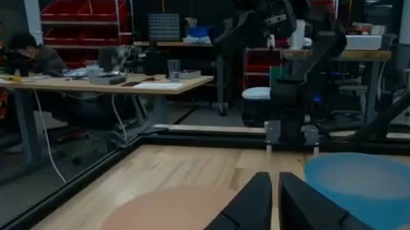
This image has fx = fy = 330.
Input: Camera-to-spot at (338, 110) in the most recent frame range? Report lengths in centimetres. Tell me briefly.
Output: Maybe 284.3 cm.
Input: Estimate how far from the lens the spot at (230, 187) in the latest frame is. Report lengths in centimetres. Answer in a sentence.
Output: The spot at (230, 187) in the latest frame sits about 59.6 cm away.
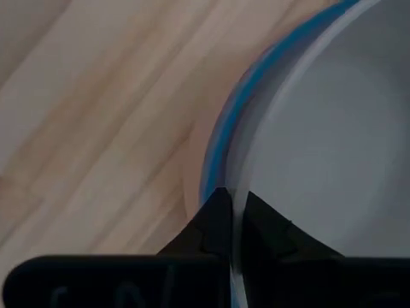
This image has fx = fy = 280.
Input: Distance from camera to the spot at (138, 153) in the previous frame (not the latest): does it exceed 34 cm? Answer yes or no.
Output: Yes
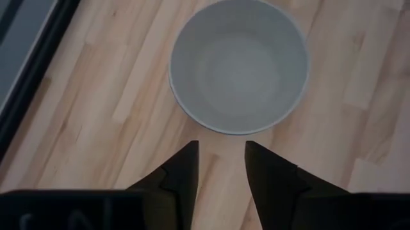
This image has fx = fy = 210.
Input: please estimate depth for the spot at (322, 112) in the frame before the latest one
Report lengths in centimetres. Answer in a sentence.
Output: The camera is 13.9 cm from the spot at (322, 112) in the frame before the latest one.
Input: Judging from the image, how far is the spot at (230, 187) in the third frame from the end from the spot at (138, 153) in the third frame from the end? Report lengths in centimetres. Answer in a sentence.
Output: My estimate is 29.3 cm.
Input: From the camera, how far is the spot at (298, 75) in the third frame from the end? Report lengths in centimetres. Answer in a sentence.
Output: The camera is 73.3 cm from the spot at (298, 75) in the third frame from the end.
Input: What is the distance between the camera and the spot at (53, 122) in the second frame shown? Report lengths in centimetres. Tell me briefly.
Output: Estimated at 16.3 cm.
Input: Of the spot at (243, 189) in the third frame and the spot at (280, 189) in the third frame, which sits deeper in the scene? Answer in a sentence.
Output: The spot at (243, 189) in the third frame is farther.
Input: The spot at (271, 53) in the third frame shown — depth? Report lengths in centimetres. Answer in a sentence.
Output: The depth is 30.1 cm.
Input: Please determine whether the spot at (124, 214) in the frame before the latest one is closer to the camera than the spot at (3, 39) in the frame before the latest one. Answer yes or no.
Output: No
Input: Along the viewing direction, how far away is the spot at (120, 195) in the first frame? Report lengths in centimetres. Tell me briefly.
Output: Approximately 59.4 cm.
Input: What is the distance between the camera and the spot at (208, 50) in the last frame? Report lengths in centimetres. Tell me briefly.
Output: Roughly 31.8 cm from the viewpoint.
